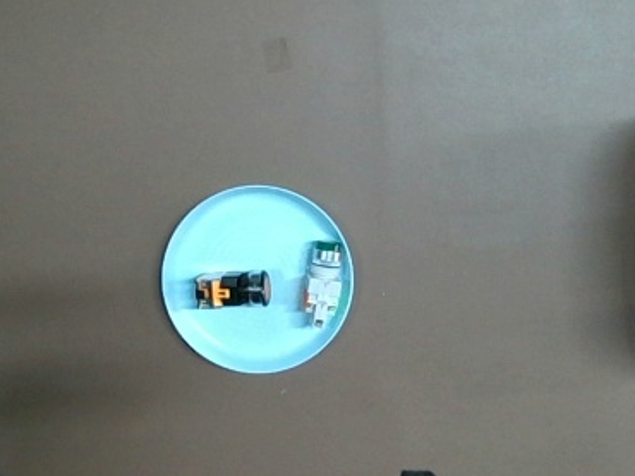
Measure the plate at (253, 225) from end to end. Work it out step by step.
Real span ≈ 18.5 cm
Edge pixels: (162, 280), (352, 280)
Span in the image = 352 - 162 = 190 px
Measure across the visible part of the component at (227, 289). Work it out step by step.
Real span ≈ 7.0 cm
Edge pixels: (196, 292), (269, 287)
Span in the image = sqrt((269 - 196)^2 + (292 - 287)^2) = 73 px
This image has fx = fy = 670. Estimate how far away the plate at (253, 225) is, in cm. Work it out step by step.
Depth = focal length * real span / span in the image = 670 * 18.5 / 190 = 65.2 cm
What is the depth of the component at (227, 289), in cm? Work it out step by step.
Depth = focal length * real span / span in the image = 670 * 7.0 / 73 = 64.2 cm
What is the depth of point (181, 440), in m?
0.684
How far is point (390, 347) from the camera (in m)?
0.663
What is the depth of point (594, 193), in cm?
63.4
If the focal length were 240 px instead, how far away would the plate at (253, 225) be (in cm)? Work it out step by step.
Depth = focal length * real span / span in the image = 240 * 18.5 / 190 = 23.4 cm
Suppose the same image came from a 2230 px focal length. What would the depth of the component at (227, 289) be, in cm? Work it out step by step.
Depth = focal length * real span / span in the image = 2230 * 7.0 / 73 = 213.8 cm
